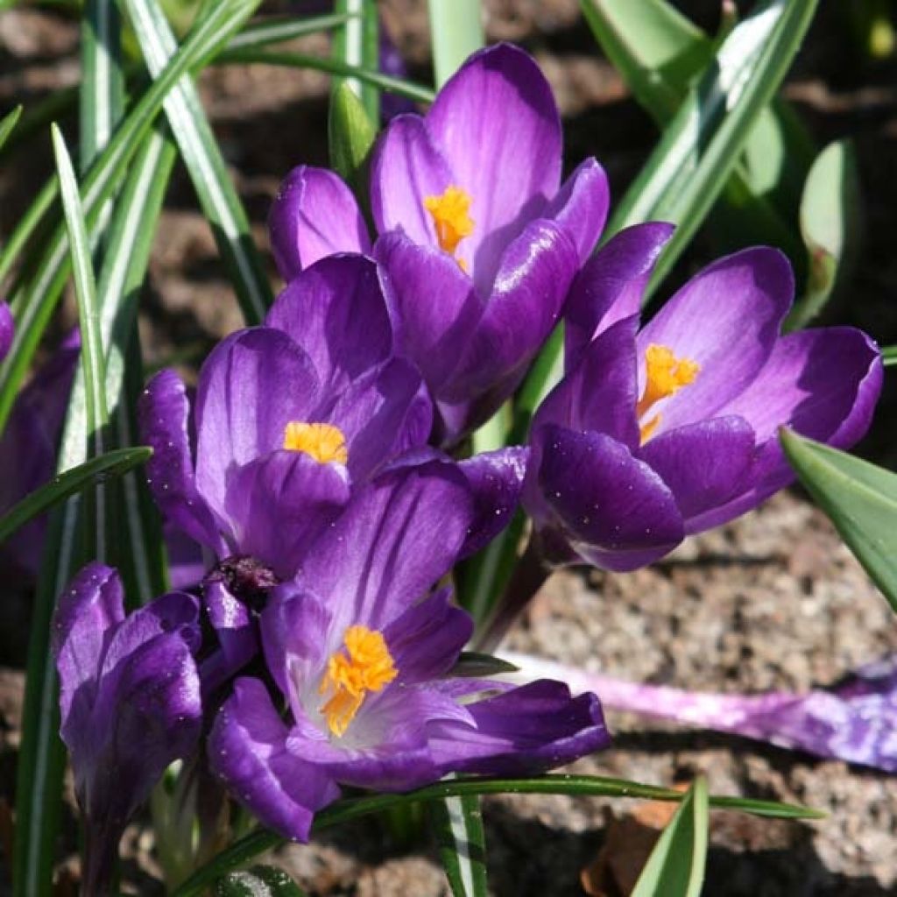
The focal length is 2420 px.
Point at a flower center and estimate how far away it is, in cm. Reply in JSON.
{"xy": [356, 675], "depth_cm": 35.3}
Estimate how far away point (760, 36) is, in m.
0.47
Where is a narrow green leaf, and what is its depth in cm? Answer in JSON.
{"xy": [329, 67], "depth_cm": 46.9}
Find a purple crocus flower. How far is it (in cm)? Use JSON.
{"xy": [384, 668], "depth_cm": 35.5}
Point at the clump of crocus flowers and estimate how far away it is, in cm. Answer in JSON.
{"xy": [394, 491], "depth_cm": 35.0}
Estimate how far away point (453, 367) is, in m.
0.39
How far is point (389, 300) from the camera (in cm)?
37.0
